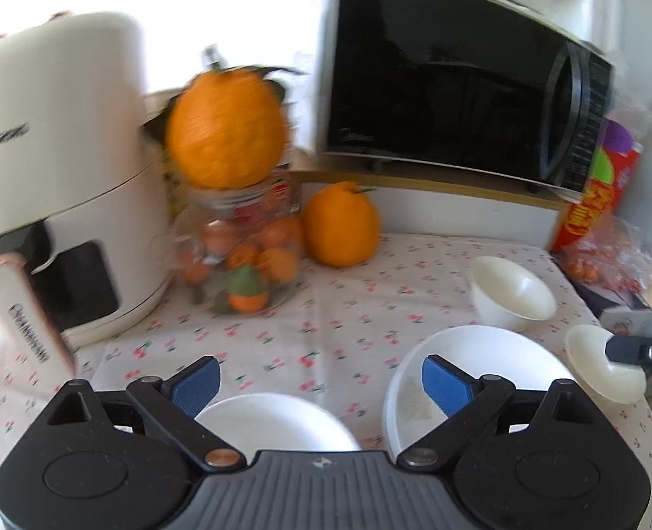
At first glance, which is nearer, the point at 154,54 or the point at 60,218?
the point at 60,218

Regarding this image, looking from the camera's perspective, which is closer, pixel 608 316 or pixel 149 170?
pixel 149 170

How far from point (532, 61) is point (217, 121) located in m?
0.425

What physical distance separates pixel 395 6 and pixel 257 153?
25.8 cm

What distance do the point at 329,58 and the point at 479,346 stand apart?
33.6cm

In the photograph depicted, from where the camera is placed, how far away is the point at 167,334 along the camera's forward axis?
0.286 m

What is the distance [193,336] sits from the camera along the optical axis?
28.8 cm

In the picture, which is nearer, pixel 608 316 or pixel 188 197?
pixel 188 197

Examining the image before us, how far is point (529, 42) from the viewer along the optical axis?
0.318 metres

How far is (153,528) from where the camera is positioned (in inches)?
1.38

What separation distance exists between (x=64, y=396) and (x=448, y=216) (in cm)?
52.1

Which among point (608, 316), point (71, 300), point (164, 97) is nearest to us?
point (71, 300)

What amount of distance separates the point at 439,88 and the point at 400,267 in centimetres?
23.6

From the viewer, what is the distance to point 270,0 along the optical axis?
16.10 inches

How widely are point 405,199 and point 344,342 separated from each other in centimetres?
26.5

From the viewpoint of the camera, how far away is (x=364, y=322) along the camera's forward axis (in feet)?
1.091

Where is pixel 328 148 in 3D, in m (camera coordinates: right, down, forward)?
(0.004, -0.141, 0.390)

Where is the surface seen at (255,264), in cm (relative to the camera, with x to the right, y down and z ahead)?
(-6.6, -0.1, 31.0)

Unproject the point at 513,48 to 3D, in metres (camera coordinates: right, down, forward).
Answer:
(0.249, -0.292, 0.326)

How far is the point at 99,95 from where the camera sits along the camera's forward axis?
18.5cm

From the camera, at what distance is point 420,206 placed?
49.0cm

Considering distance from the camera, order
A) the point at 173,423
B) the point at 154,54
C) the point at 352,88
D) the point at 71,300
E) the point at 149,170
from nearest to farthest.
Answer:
the point at 173,423
the point at 71,300
the point at 149,170
the point at 352,88
the point at 154,54

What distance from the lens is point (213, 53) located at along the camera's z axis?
21.5 cm
